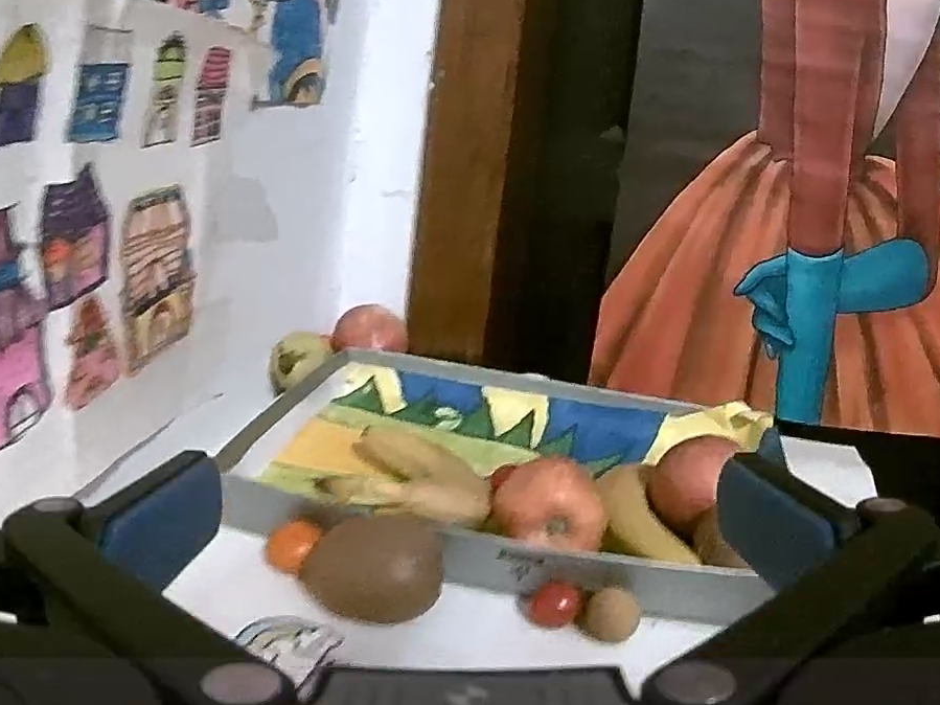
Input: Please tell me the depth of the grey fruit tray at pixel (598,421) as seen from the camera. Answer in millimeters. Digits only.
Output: 601
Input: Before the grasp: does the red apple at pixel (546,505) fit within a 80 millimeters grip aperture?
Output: yes
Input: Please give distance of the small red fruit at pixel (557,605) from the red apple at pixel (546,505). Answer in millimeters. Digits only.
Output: 52
